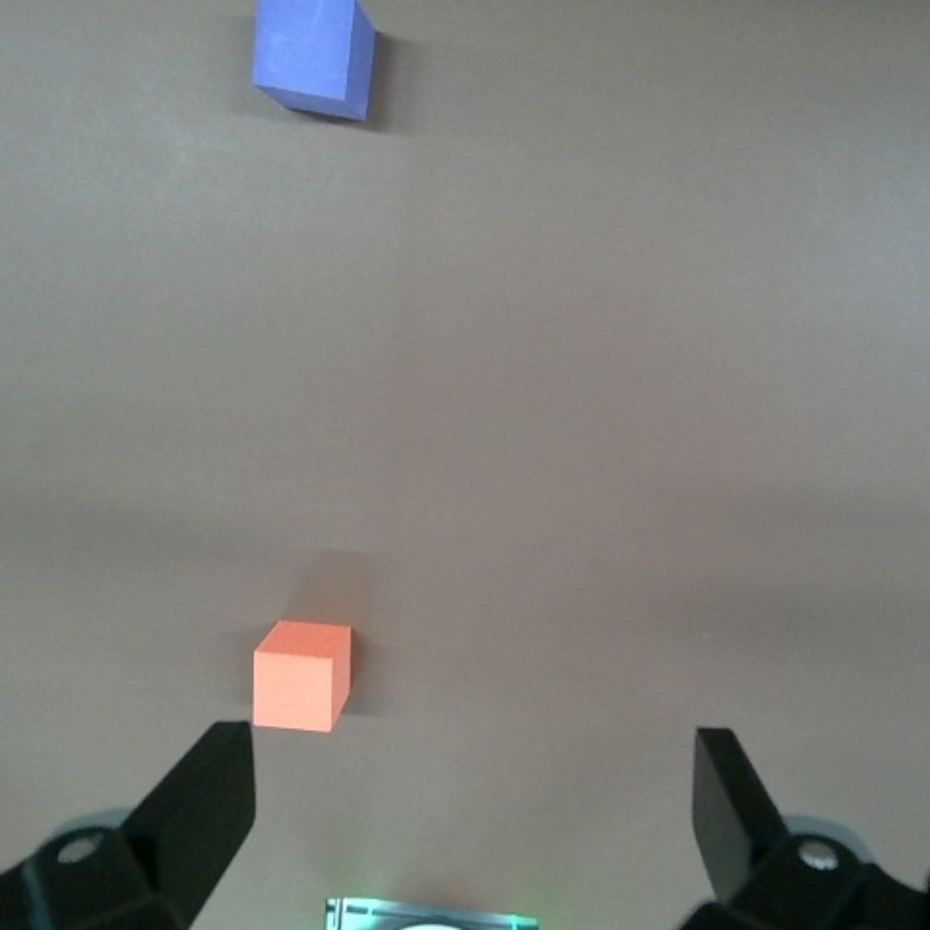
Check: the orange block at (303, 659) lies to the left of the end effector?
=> yes
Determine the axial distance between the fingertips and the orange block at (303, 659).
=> 38.8 cm
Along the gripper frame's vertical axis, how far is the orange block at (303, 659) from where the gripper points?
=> down: 13.0 cm
